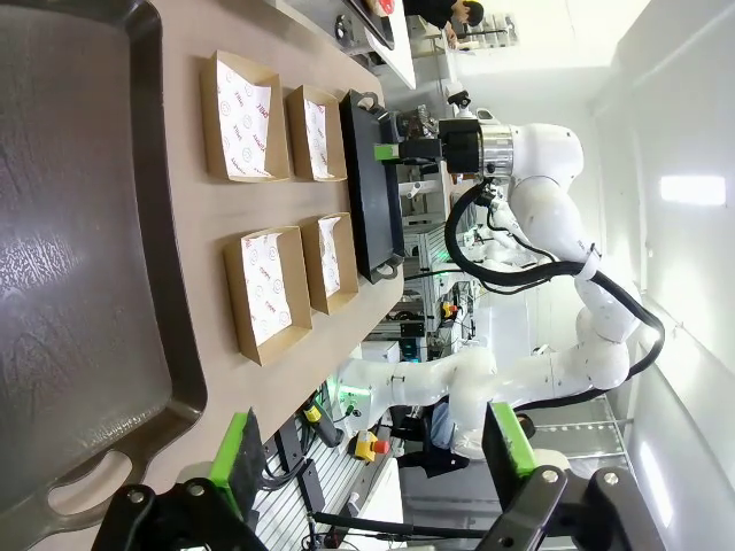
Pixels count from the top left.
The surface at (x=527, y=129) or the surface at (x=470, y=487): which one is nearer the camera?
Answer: The surface at (x=527, y=129).
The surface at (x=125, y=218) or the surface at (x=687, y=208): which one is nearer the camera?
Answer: The surface at (x=125, y=218).
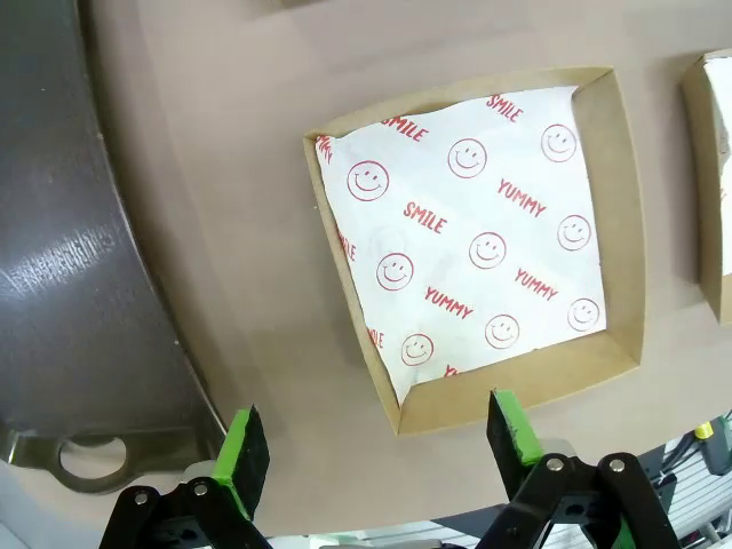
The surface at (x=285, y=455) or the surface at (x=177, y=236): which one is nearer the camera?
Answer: The surface at (x=177, y=236).
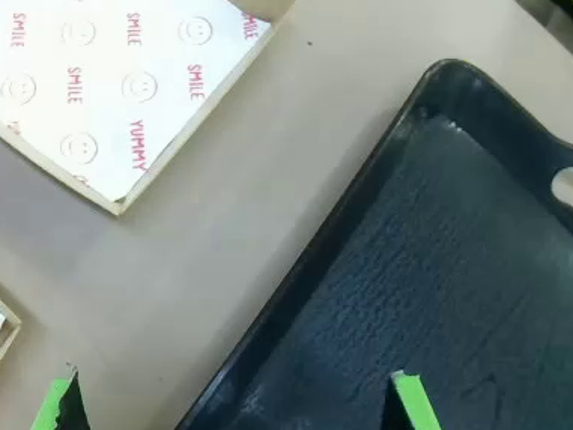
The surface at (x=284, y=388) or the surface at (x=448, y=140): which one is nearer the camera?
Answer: The surface at (x=284, y=388).
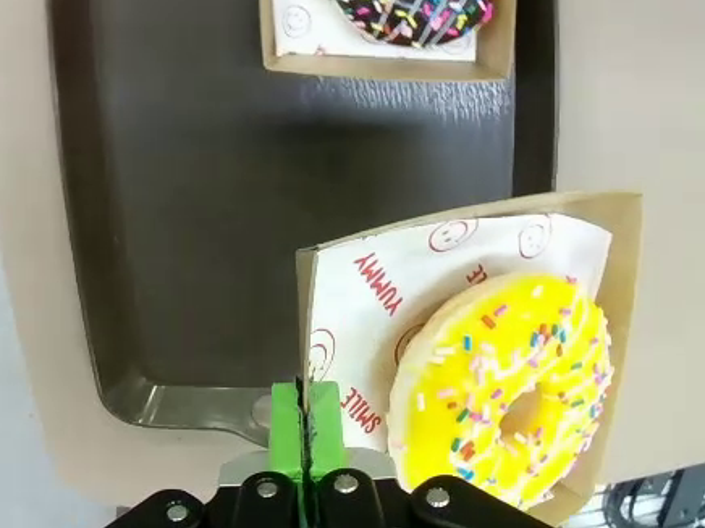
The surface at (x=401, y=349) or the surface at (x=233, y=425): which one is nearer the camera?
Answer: The surface at (x=401, y=349).
